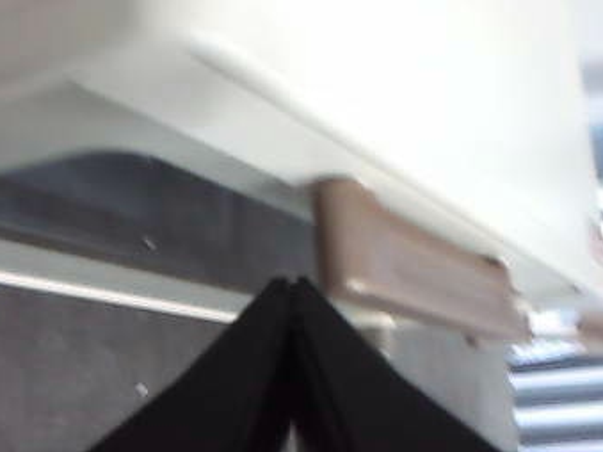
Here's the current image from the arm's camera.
The approach depth from the fingertips to the handle near (410, 267) is about 8.0 centimeters.
To be in line with the handle near (410, 267), the fingertips should slide 3.0 centimeters right.
